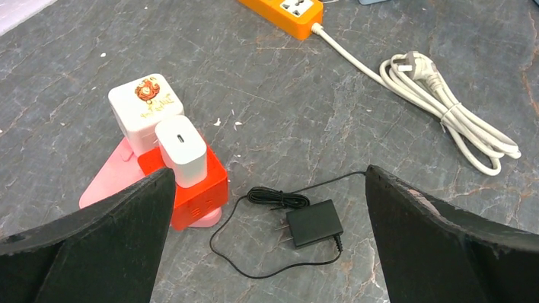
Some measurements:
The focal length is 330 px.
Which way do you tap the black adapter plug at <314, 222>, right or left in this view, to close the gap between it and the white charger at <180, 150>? Left
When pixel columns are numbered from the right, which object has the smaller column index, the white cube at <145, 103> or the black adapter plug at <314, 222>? The black adapter plug
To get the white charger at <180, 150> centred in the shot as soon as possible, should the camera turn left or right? Left
